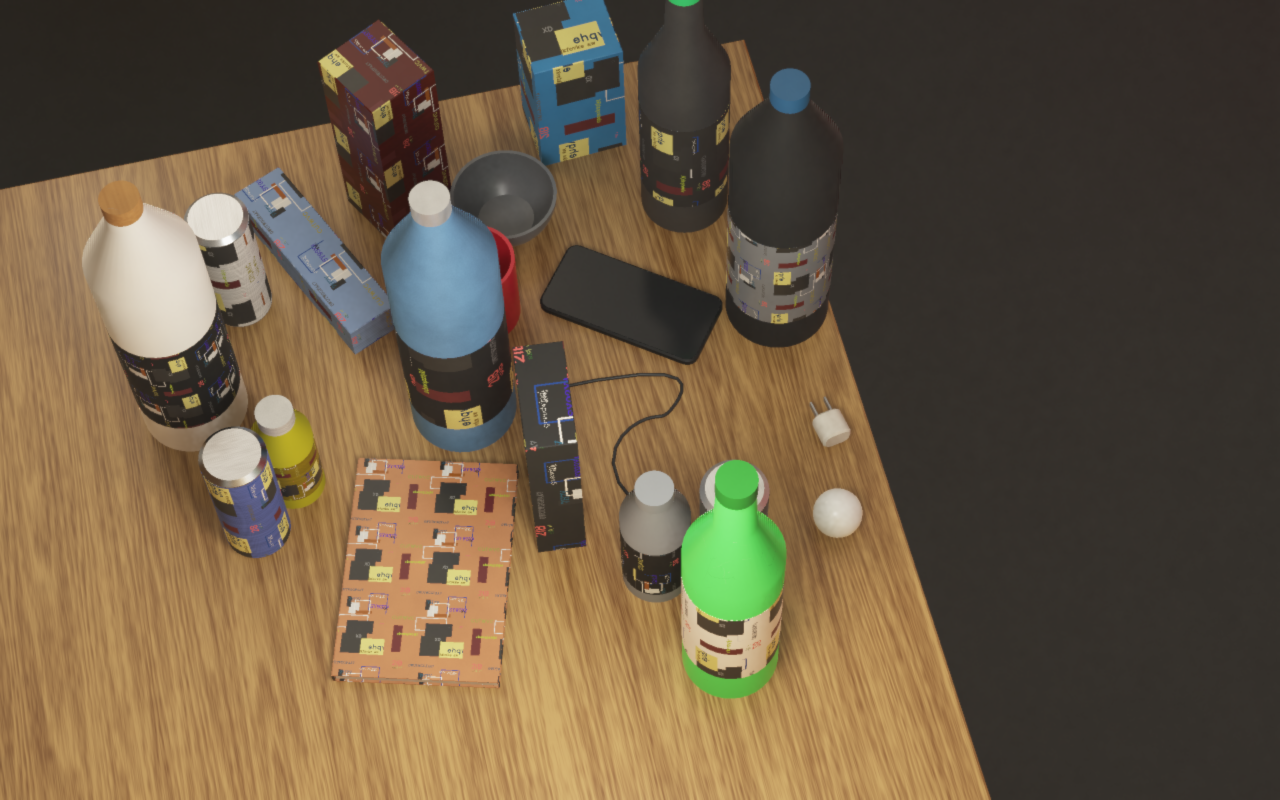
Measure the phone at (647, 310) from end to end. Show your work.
Real size ~ 14.6 cm
Edge pixels: (553, 275), (709, 333)
Size in pixels = sqrt((709 - 553)**2 + (333 - 275)**2) = 166 px
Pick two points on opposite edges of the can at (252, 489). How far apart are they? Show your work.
Real size ~ 5.2 cm
Edge pixels: (213, 503), (277, 481)
Size in pixels = sqrt((277 - 213)**2 + (503 - 481)**2) = 68 px
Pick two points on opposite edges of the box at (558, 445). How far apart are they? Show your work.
Real size ~ 3.9 cm
Edge pixels: (525, 449), (577, 443)
Size in pixels = sqrt((577 - 525)**2 + (449 - 443)**2) = 52 px
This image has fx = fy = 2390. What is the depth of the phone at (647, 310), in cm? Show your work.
Depth = focal length * real size / size in pixels = 2390 * 14.6 / 166 = 210.2 cm
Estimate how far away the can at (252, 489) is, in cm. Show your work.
Depth = focal length * real size / size in pixels = 2390 * 5.2 / 68 = 182.8 cm
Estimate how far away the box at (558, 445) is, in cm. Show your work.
Depth = focal length * real size / size in pixels = 2390 * 3.9 / 52 = 179.2 cm
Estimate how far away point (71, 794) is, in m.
1.842
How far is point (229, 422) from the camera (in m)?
1.977
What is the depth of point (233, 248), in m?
1.939
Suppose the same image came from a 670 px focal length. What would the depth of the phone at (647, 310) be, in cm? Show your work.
Depth = focal length * real size / size in pixels = 670 * 14.6 / 166 = 58.9 cm
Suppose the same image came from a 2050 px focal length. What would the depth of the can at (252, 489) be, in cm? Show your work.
Depth = focal length * real size / size in pixels = 2050 * 5.2 / 68 = 156.8 cm
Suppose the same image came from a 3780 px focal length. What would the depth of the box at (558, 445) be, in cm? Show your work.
Depth = focal length * real size / size in pixels = 3780 * 3.9 / 52 = 283.5 cm
